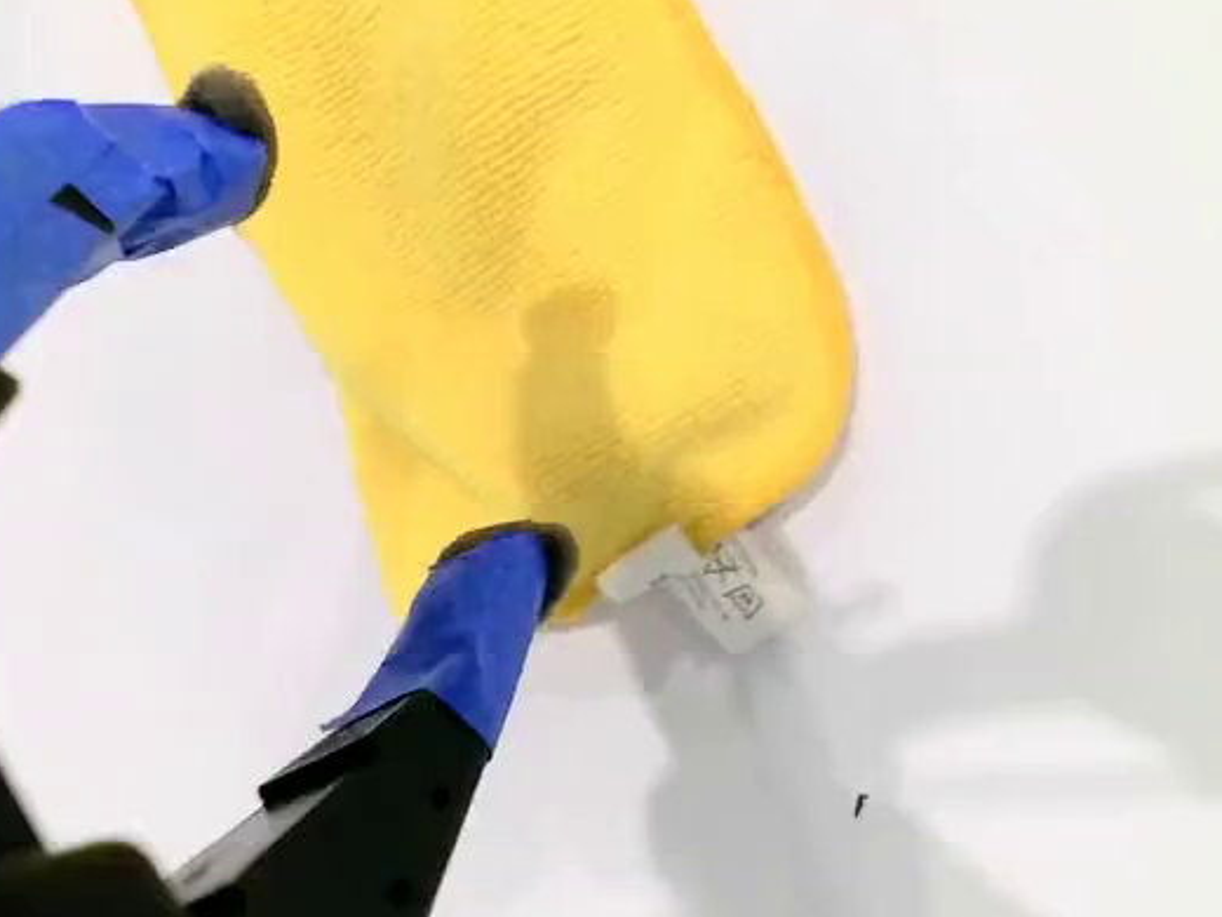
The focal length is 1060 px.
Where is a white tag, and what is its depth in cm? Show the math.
Location: (734, 591)
Opposite edges: (638, 545), (797, 615)
Size in the image = sqrt((797 - 638)^2 + (615 - 545)^2) = 174 px
True size: about 3.7 cm
Depth = focal length * true size / size in the image = 1060 * 3.7 / 174 = 22.5 cm
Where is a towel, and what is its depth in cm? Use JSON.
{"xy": [536, 233], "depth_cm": 23.3}
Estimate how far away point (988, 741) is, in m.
0.21
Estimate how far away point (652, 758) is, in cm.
24.6
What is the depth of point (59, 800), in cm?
33.5
